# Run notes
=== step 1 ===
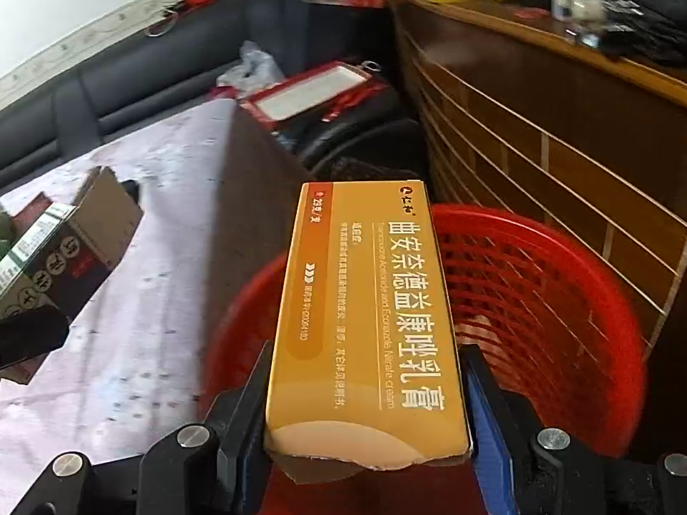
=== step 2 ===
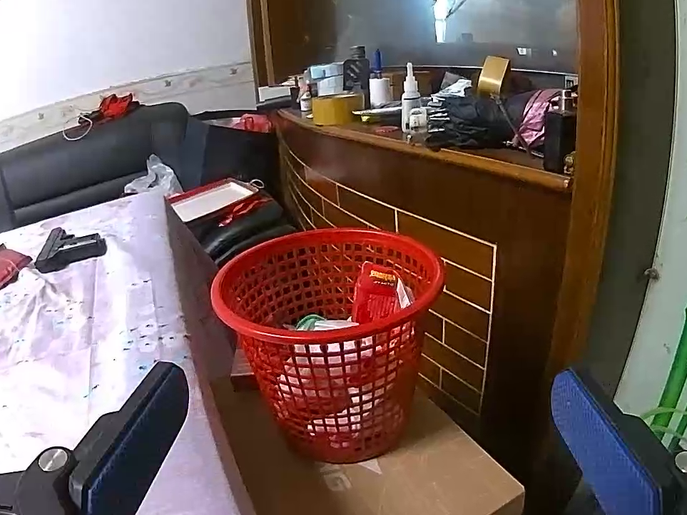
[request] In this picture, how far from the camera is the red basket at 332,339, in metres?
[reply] 0.296
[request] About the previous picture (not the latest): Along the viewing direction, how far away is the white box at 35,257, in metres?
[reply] 0.137
